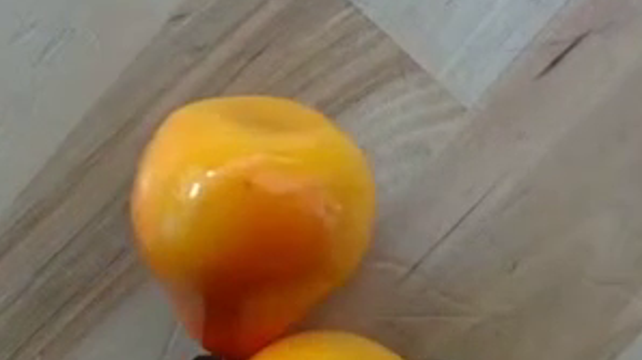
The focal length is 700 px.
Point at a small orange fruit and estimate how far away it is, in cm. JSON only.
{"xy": [250, 199], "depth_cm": 7.7}
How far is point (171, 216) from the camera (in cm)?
7.9
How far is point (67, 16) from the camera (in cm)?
10.2
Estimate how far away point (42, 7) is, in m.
0.10
